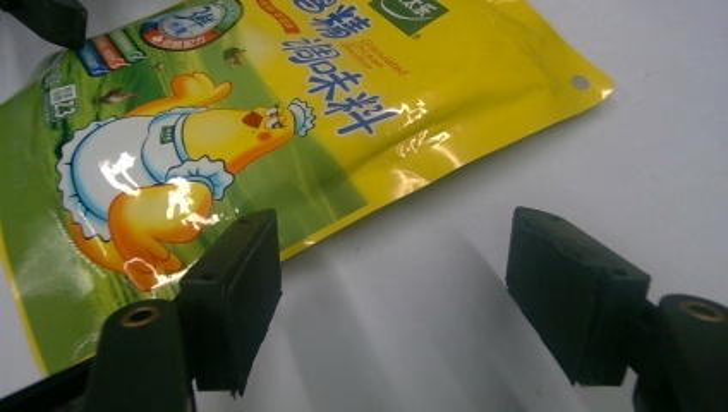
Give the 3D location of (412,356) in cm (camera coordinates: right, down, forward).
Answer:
(1.3, 4.1, 10.0)

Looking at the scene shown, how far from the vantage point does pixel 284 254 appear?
11.0 cm

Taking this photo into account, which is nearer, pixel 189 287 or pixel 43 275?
pixel 189 287

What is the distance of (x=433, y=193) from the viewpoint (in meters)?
0.124

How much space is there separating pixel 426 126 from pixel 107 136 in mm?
102

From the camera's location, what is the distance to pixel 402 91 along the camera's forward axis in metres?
0.127

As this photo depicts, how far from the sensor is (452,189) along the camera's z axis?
0.409 feet

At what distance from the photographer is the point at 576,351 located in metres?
0.067

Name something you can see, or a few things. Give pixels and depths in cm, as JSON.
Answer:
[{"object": "pouch", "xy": [258, 103], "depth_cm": 12.4}]

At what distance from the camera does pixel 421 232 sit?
0.386ft

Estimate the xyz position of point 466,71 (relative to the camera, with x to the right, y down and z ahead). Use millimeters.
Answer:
(36, -48, 132)

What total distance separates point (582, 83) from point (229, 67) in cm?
12.9

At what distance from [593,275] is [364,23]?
5.24 inches

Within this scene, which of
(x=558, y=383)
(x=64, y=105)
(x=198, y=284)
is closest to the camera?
(x=198, y=284)

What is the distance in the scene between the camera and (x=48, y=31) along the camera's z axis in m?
0.136

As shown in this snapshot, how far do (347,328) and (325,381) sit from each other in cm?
1.5

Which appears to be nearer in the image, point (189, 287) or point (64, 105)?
point (189, 287)

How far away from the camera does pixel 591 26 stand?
6.32 inches
